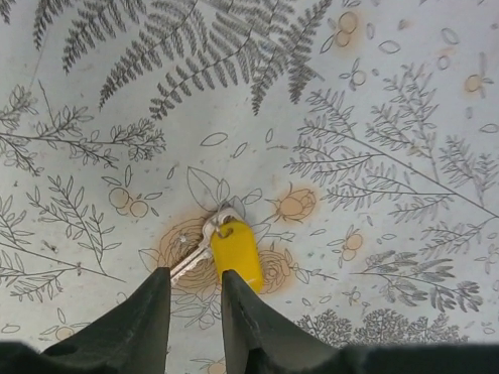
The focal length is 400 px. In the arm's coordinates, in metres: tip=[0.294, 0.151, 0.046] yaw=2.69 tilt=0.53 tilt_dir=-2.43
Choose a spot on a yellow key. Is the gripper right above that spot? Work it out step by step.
Yellow key: at (235, 250)
Where the gripper would land: (175, 234)
Gap right in the image ≈ 0.027 m
Gap up in the image ≈ -0.008 m
Image right, in the arm's axes = (cos(yaw), sin(yaw)) = (cos(2.69), sin(2.69)) = (-0.900, 0.436)
Image up, in the arm's axes = (-sin(yaw), cos(yaw)) = (-0.436, -0.900)
Move = gap right · image right + gap up · image up = 0.027 · (-0.900, 0.436) + (-0.008) · (-0.436, -0.900) = (-0.021, 0.019) m
Goal = tip + move = (0.294, 0.151) + (-0.021, 0.019) = (0.273, 0.170) m
Distance to move = √((-0.021)² + 0.019²) = 0.028 m
Lined up (within 0.02 m)? 0.028 ≥ 0.02, so no
